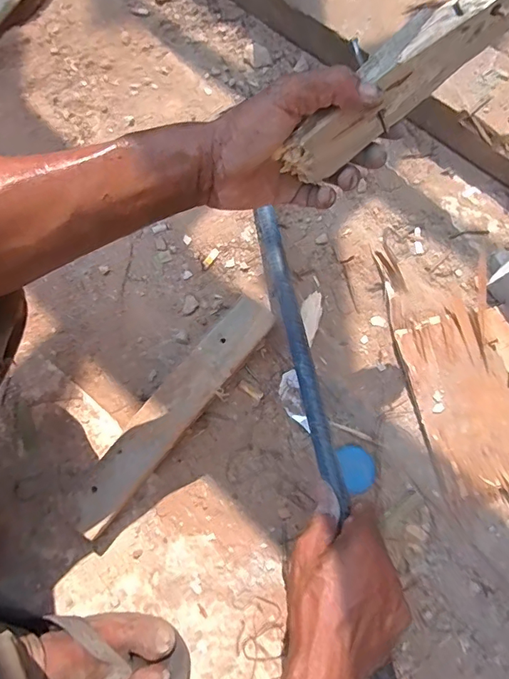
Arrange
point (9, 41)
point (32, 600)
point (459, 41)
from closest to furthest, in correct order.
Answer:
point (459, 41) < point (32, 600) < point (9, 41)

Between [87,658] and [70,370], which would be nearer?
[87,658]

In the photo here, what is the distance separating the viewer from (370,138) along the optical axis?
329mm

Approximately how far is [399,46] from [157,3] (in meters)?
0.589

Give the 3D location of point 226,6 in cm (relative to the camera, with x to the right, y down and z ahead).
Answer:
(-4.4, -52.2, 68.1)

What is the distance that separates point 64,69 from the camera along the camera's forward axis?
646 millimetres

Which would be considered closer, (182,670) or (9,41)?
(182,670)

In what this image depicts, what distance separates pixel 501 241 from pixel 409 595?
45.1cm

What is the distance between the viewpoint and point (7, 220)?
0.261 m

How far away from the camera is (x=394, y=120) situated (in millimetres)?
326

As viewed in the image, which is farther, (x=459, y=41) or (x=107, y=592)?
(x=107, y=592)

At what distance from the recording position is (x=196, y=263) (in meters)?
0.602

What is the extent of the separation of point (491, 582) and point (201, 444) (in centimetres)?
36.3

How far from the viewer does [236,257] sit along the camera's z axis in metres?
0.600

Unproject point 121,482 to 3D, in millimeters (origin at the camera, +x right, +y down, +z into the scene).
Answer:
(-149, 158, 508)

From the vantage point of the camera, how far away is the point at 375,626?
354mm

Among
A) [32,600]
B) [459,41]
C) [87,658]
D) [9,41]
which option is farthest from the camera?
[9,41]

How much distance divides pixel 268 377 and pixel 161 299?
0.572 ft

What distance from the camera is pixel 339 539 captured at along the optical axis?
0.377 meters

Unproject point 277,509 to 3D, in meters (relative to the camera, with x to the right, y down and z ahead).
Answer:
(0.027, 0.202, 0.552)

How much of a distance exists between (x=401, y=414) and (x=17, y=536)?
47.0 cm

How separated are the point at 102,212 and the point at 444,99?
50.9 centimetres

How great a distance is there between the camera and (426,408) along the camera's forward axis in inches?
21.29
